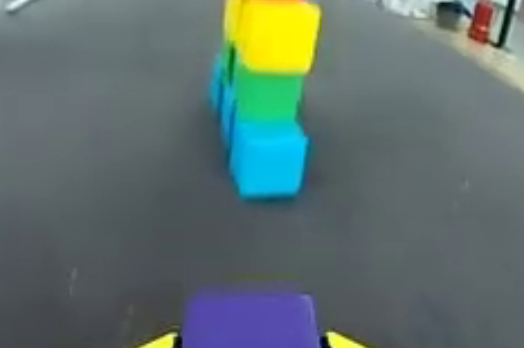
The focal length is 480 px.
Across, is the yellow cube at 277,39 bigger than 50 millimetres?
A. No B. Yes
A
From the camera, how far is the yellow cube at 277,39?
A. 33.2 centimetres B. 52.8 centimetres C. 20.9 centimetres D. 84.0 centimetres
C
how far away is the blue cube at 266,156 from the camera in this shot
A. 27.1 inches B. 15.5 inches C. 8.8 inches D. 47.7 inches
C
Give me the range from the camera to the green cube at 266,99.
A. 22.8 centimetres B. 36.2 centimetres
A
